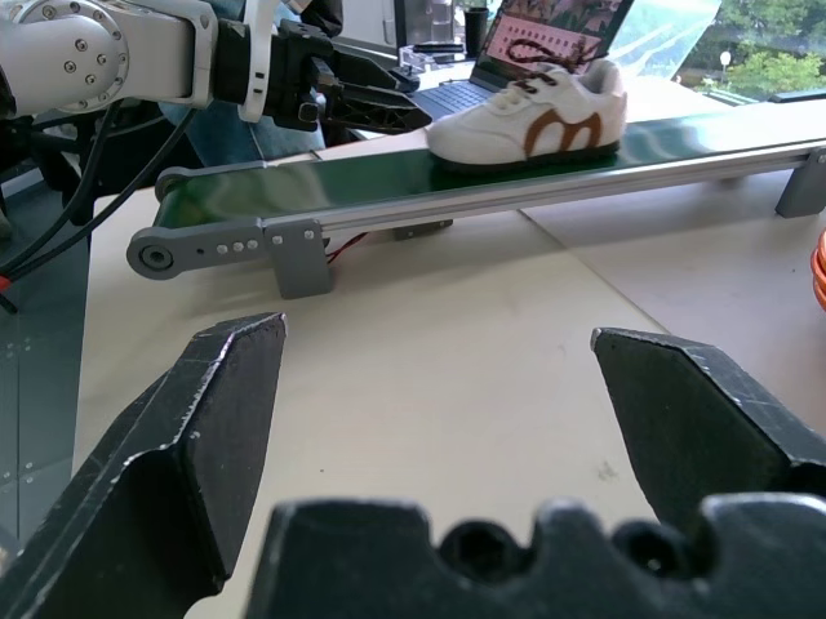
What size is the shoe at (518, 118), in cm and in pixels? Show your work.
Physical span ≈ 14.6 cm
Edges: (427, 130), (626, 104)
Apparent span = √((626 − 427)² + (130 − 104)²) = 201 px
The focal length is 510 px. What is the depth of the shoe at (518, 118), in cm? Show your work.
Depth = focal length × physical span / apparent span = 510 × 14.6 / 201 = 37.0 cm
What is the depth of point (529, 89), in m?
0.35
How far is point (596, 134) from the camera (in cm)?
37.4
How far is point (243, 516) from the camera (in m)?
0.07
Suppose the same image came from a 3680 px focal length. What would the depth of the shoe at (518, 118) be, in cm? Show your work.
Depth = focal length × physical span / apparent span = 3680 × 14.6 / 201 = 267.3 cm
